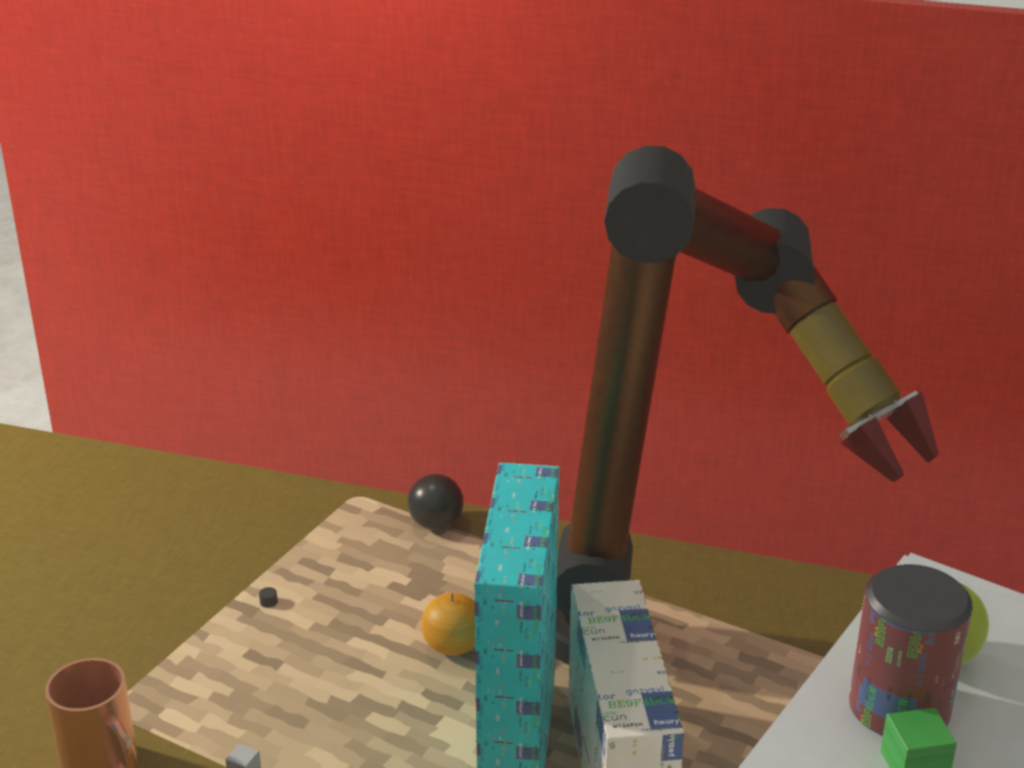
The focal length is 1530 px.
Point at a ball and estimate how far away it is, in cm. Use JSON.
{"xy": [435, 501], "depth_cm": 177.7}
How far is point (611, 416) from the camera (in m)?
1.468
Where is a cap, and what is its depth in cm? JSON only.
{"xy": [268, 597], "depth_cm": 168.8}
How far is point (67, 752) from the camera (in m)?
1.435
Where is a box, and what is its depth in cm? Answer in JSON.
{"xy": [517, 618], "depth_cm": 131.0}
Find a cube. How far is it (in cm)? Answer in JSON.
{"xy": [917, 740], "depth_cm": 105.8}
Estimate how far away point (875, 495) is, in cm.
192.6
